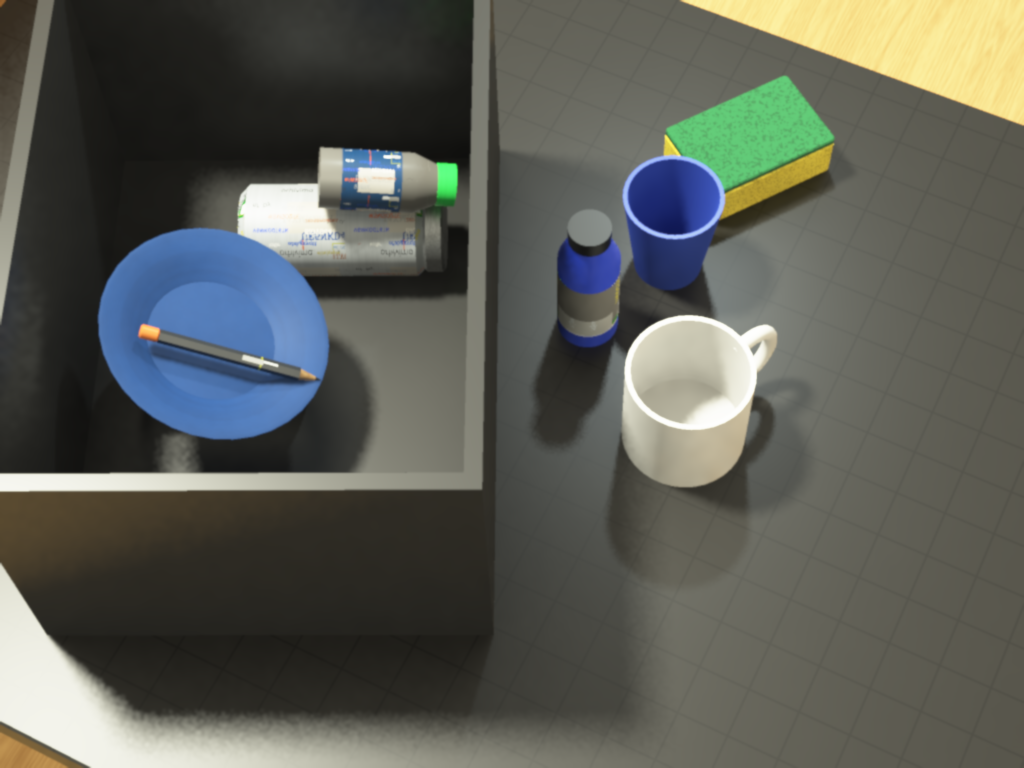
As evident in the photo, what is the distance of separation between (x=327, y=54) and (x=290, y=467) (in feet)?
0.966

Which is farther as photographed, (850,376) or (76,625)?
(850,376)

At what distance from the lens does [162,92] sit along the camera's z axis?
4.468 feet

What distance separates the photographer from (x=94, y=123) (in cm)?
134.1

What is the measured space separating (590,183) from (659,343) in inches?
7.65

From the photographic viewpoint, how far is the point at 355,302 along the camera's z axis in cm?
136.8

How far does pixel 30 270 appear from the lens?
46.25 inches

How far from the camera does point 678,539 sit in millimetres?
1272

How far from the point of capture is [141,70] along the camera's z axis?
1340 millimetres

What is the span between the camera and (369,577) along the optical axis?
45.63 inches

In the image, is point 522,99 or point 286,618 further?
point 522,99

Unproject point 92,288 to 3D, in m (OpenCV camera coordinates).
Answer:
(-0.301, -0.068, 1.333)

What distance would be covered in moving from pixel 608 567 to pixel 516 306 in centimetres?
21.8

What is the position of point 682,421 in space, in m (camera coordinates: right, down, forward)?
(0.120, 0.026, 1.313)

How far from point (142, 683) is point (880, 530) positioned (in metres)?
0.508

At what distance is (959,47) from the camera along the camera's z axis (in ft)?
8.401

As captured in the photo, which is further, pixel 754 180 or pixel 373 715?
pixel 754 180
